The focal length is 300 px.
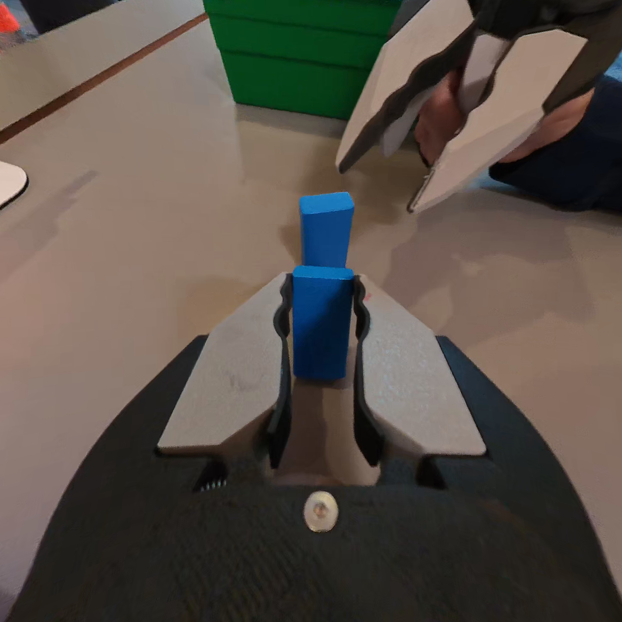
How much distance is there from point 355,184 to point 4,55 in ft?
1.676

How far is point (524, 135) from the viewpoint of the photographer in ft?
0.390

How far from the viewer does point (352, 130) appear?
13.0 cm

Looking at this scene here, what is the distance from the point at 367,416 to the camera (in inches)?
2.78

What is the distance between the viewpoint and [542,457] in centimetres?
6.0

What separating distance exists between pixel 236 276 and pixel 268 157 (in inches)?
5.68

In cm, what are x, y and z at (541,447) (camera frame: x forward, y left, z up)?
(6.2, -4.9, -2.9)

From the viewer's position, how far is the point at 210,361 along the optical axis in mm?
86

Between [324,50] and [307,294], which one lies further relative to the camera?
[324,50]

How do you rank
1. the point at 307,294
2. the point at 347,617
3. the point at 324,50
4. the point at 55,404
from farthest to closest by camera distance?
the point at 324,50 → the point at 55,404 → the point at 307,294 → the point at 347,617

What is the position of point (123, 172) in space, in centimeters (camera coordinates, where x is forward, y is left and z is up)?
(27.5, 17.0, 12.7)

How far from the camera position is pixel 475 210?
0.249 meters

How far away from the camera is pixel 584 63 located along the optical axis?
0.377 feet

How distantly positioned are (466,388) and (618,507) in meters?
0.148

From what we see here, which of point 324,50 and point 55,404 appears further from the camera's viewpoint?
point 324,50

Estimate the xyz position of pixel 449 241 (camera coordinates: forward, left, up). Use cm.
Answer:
(23.1, -11.1, 5.6)

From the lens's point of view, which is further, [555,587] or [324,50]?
[324,50]

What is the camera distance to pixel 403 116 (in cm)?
15.5

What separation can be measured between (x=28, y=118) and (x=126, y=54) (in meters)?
0.175

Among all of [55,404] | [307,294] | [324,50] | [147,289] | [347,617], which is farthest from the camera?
[324,50]

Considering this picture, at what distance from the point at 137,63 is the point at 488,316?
51.3cm

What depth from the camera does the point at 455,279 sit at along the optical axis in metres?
0.212

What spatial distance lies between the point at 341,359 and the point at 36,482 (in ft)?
0.522
